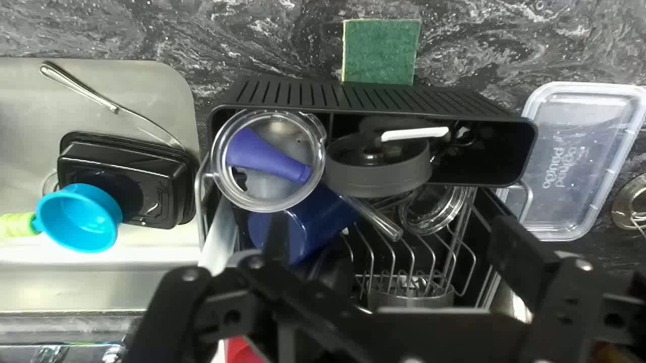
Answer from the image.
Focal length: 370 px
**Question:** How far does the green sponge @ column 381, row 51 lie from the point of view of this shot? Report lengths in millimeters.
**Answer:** 407 mm

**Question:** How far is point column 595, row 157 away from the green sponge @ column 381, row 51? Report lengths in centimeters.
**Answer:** 34.5 cm

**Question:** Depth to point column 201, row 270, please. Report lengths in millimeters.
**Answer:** 111 mm

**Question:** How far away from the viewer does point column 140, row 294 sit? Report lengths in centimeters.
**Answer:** 63.4 cm

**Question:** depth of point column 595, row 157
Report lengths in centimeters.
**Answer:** 50.9 cm

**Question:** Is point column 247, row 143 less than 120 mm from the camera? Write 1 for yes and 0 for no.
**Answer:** 0

